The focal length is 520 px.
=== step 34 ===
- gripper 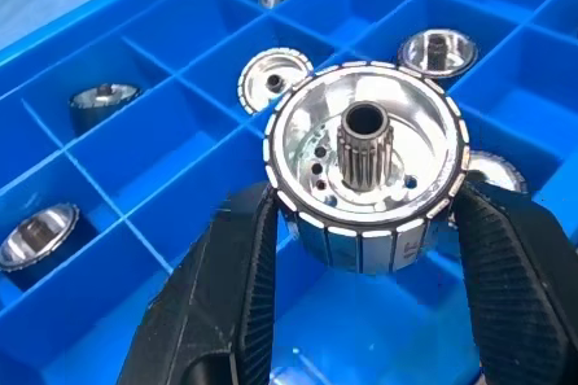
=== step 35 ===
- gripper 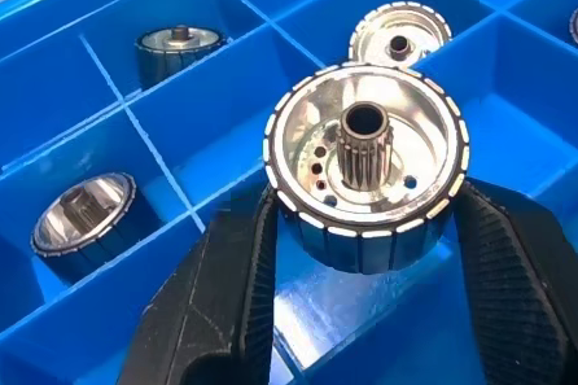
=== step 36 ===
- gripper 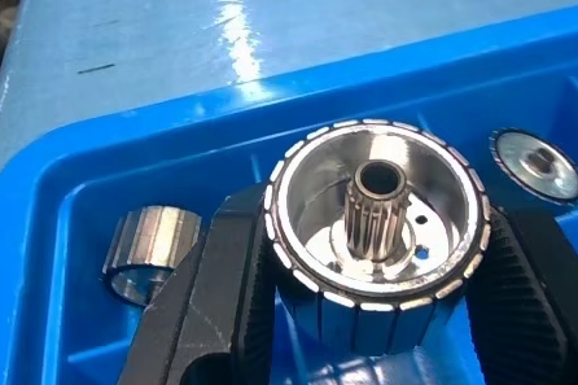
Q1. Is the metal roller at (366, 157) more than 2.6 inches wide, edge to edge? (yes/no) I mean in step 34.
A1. no

